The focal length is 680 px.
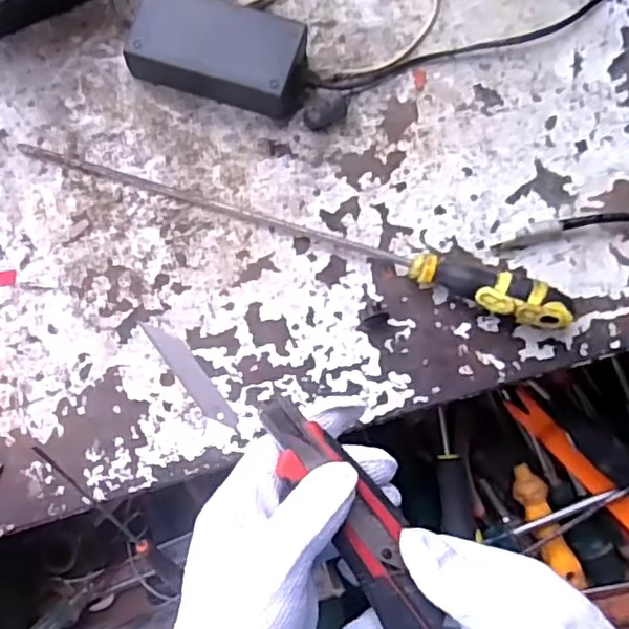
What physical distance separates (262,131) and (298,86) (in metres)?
0.037

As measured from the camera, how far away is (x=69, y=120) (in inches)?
19.00

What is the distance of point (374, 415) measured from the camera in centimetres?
47.3

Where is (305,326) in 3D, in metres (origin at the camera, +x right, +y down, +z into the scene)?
(-0.008, 0.009, 0.475)

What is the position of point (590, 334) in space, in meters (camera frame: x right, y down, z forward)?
(0.178, 0.016, 0.489)

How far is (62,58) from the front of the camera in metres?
0.489

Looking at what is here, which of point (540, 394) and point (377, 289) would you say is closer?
point (377, 289)

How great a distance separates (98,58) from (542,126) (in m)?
0.313

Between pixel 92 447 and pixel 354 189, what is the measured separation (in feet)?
0.843

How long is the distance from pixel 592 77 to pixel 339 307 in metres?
0.228

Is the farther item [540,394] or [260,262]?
[540,394]

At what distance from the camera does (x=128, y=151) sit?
481 millimetres

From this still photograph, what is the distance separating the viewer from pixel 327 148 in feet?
1.605

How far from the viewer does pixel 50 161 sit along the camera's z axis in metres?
0.477

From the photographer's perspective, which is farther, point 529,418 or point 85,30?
point 529,418

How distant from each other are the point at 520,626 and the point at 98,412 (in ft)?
0.962

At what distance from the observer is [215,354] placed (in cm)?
46.8

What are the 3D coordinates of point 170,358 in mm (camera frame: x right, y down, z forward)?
(-102, 31, 466)

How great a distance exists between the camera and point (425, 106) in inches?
19.62

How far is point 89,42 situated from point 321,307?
0.842 ft

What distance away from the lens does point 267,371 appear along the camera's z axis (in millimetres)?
470
